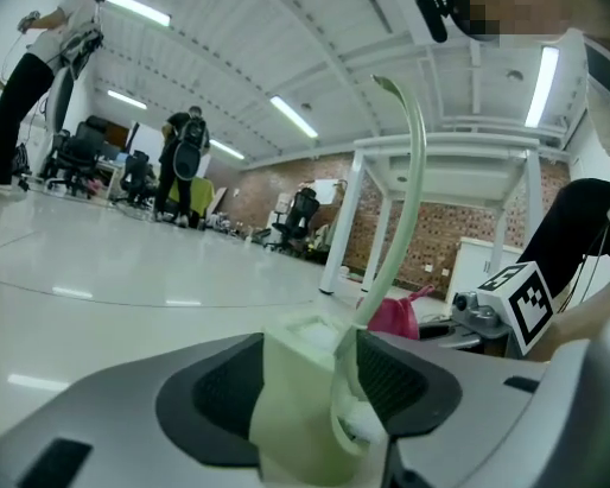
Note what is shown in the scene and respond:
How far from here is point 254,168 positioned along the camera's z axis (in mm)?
5805

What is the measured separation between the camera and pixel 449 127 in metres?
2.12

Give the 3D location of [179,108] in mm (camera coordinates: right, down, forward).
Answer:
(-3447, -3707, 3706)

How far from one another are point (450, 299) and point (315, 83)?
3788 mm

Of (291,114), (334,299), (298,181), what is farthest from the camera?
(298,181)

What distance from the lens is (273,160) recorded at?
16.939 ft

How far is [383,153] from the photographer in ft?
2.41

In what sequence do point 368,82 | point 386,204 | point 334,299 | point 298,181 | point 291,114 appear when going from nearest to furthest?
point 334,299 < point 386,204 < point 368,82 < point 291,114 < point 298,181

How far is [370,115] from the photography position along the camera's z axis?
275.8 centimetres

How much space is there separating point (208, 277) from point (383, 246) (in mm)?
2696

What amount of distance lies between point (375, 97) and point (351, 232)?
2.39 m

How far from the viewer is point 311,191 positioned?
286.5 cm

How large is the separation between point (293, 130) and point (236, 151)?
8.057ft

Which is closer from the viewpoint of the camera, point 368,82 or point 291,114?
point 368,82

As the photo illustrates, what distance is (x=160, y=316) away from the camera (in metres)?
0.26

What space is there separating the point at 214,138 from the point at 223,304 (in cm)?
635.8

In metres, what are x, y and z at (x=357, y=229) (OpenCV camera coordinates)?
(0.938, -0.255, 3.116)

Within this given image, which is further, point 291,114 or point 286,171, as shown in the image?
point 286,171

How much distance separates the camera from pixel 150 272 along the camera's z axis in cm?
41.8

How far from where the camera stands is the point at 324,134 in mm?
3902

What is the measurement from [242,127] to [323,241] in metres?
3.97

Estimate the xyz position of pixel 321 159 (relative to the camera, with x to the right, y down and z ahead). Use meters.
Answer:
(0.368, -1.982, 3.996)

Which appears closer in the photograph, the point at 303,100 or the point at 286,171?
the point at 303,100
